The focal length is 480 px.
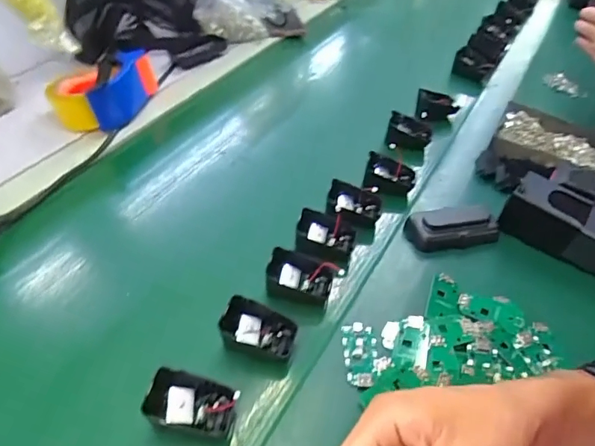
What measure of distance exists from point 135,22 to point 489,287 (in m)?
0.820

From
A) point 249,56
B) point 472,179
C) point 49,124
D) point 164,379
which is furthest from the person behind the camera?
point 249,56

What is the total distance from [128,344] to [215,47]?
54.5cm

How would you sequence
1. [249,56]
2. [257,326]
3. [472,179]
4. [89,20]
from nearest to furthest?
[257,326]
[472,179]
[89,20]
[249,56]

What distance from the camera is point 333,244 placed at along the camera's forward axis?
0.540m

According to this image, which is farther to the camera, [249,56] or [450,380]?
[249,56]

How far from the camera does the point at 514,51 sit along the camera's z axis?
0.974 m

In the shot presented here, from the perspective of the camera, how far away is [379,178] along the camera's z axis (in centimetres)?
60.0

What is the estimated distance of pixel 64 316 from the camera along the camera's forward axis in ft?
2.428

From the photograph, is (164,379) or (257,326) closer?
(164,379)

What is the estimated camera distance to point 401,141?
2.228 feet

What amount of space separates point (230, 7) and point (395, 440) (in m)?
0.839

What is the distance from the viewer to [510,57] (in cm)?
96.2

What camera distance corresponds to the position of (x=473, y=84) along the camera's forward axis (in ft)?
2.938

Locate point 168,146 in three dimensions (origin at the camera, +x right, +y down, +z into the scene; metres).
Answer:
(-0.218, -0.130, 0.818)

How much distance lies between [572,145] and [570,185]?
0.468 ft

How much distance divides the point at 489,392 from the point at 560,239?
332 mm

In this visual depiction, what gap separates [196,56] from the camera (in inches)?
33.49

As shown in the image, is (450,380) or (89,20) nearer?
(450,380)

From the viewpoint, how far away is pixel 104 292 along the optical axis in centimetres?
81.7

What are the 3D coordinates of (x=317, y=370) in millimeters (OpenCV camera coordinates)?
(18, 133, 427)

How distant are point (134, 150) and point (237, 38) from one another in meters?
0.336

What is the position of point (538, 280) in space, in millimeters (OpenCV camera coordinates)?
(279, 67, 540)
